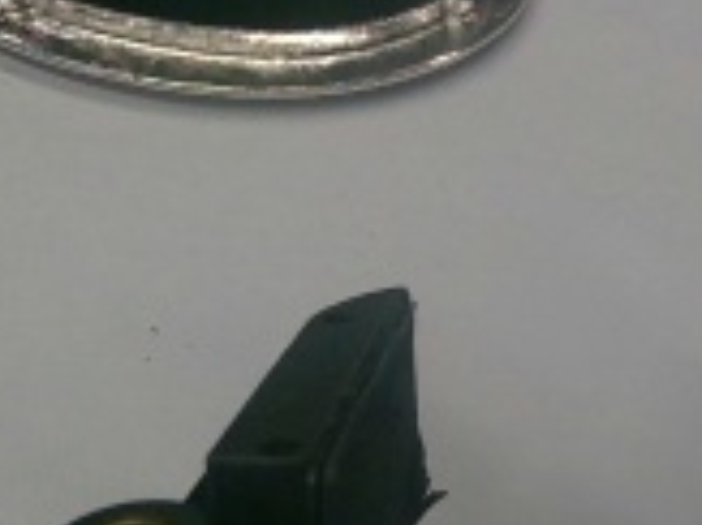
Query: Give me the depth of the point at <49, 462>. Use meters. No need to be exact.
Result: 0.15 m.
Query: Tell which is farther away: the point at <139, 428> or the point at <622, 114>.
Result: The point at <622, 114>.
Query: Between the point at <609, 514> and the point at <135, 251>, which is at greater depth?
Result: The point at <135, 251>.
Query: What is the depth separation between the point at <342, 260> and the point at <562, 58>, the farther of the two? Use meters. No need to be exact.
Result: 0.03 m.
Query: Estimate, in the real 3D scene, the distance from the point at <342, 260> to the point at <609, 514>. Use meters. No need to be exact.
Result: 0.07 m.
